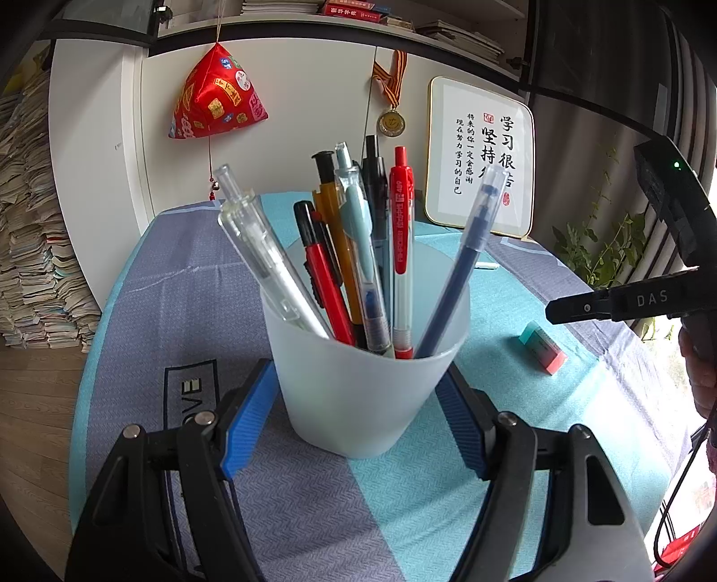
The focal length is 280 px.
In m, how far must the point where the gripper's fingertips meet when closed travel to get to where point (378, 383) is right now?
0.052

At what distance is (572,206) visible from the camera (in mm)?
621

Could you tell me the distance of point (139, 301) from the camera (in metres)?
0.188

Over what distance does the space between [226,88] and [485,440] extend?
523mm

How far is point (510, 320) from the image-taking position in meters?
0.232

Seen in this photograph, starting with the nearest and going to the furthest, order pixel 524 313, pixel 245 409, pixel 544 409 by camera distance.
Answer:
pixel 245 409
pixel 544 409
pixel 524 313

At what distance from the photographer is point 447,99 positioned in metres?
0.322

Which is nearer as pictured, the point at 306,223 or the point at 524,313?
the point at 306,223

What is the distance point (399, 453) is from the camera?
0.132 metres

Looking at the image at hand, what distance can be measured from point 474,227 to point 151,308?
24.1 cm

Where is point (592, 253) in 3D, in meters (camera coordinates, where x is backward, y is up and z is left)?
(-0.507, 0.099, -0.590)

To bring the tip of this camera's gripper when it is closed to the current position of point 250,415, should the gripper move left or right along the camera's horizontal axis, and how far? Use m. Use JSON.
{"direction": "left", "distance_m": 0.037}

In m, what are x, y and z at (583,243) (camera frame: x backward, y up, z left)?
(-0.516, 0.123, -0.562)

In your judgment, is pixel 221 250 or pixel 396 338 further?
pixel 221 250

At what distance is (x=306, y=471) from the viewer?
118 mm

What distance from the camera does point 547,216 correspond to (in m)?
0.720

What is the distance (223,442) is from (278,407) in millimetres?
85

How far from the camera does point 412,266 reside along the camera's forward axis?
0.349ft

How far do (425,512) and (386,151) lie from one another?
27.29 inches

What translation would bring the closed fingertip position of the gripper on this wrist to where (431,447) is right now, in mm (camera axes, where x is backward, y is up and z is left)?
(-5, -54, -41)

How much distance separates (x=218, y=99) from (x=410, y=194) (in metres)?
0.426

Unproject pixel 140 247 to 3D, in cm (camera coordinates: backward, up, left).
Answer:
(-25.1, 5.5, 26.7)

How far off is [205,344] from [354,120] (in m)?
0.580

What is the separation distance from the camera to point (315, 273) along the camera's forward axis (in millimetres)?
102

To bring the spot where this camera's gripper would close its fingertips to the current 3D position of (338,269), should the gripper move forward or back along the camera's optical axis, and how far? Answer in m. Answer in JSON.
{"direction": "back", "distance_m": 0.027}

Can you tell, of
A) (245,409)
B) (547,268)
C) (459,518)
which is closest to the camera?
(245,409)

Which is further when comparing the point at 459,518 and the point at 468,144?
the point at 468,144
